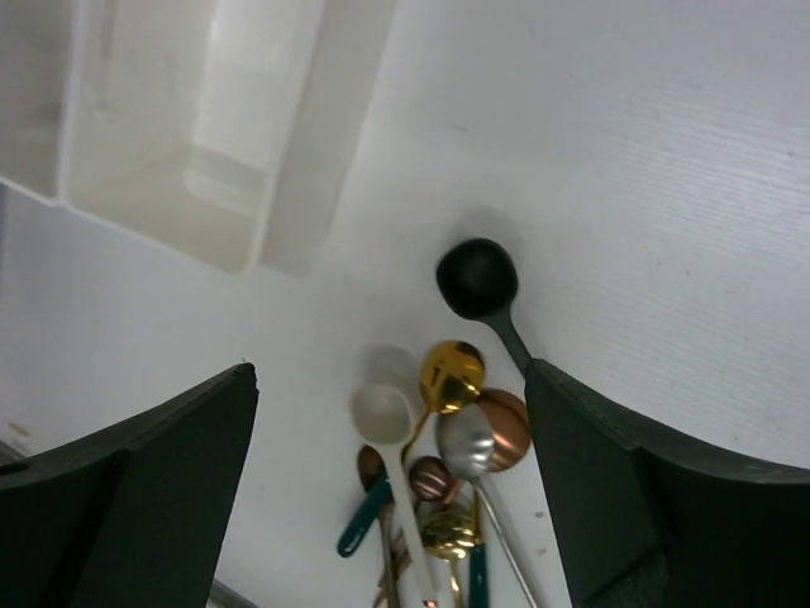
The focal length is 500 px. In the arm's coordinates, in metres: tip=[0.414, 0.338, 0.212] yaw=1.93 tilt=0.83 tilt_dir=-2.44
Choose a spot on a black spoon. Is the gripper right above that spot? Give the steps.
Black spoon: at (476, 275)
Where the gripper would land: (491, 313)
Offset right in the picture ≈ -0.009 m
Offset up in the picture ≈ 0.022 m
Picture right, in the arm's axes = (cos(yaw), sin(yaw)) = (cos(1.93), sin(1.93)) = (-0.352, 0.936)
Picture up, in the arm's axes = (-sin(yaw), cos(yaw)) = (-0.936, -0.352)
Move = offset right × picture right + offset up × picture up = -0.009 × (-0.352, 0.936) + 0.022 × (-0.936, -0.352) = (-0.017, -0.016) m
Goal = tip + move = (0.414, 0.338) + (-0.017, -0.016) = (0.397, 0.322) m
Length of the move = √((-0.017)² + (-0.016)²) = 0.023 m
Lined up (within 0.02 m)? 0.023 ≥ 0.02, so no
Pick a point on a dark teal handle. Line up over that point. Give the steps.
Dark teal handle: at (377, 497)
Where the gripper would land: (491, 313)
Offset right in the picture ≈ -0.082 m
Offset up in the picture ≈ -0.134 m
Picture right, in the arm's axes = (cos(yaw), sin(yaw)) = (cos(1.93), sin(1.93)) = (-0.352, 0.936)
Picture up, in the arm's axes = (-sin(yaw), cos(yaw)) = (-0.936, -0.352)
Move = offset right × picture right + offset up × picture up = -0.082 × (-0.352, 0.936) + (-0.134) × (-0.936, -0.352) = (0.154, -0.030) m
Goal = tip + move = (0.414, 0.338) + (0.154, -0.030) = (0.568, 0.308) m
Length of the move = √(0.154² + (-0.030)²) = 0.157 m
Lined up before moving (within 0.02 m)? 0.157 ≥ 0.02, so no
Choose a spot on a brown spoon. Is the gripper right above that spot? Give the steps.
Brown spoon: at (370, 462)
Where the gripper would land: (491, 313)
Offset right in the picture ≈ -0.090 m
Offset up in the picture ≈ -0.112 m
Picture right, in the arm's axes = (cos(yaw), sin(yaw)) = (cos(1.93), sin(1.93)) = (-0.352, 0.936)
Picture up, in the arm's axes = (-sin(yaw), cos(yaw)) = (-0.936, -0.352)
Move = offset right × picture right + offset up × picture up = -0.090 × (-0.352, 0.936) + (-0.112) × (-0.936, -0.352) = (0.137, -0.045) m
Goal = tip + move = (0.414, 0.338) + (0.137, -0.045) = (0.551, 0.293) m
Length of the move = √(0.137² + (-0.045)²) = 0.144 m
Lined up (within 0.02 m)? 0.144 ≥ 0.02, so no
